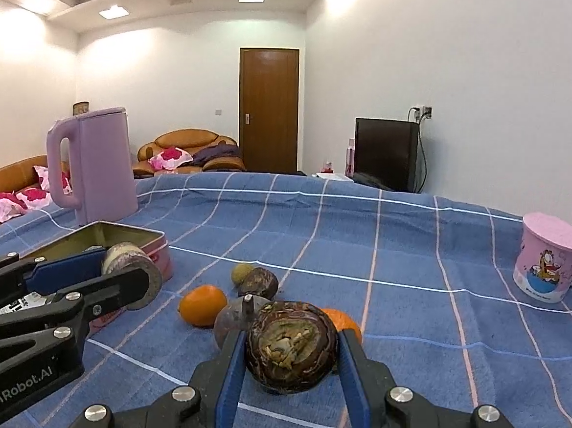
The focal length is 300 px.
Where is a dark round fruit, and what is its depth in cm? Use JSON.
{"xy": [292, 340], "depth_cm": 10.5}
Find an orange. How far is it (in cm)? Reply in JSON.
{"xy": [200, 307], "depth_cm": 23.2}
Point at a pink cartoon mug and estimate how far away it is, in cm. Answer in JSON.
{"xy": [537, 271], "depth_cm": 26.5}
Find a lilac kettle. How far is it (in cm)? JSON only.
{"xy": [99, 152], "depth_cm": 43.7}
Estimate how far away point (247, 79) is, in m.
3.757
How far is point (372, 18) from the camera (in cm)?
176.0
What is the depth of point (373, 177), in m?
1.912
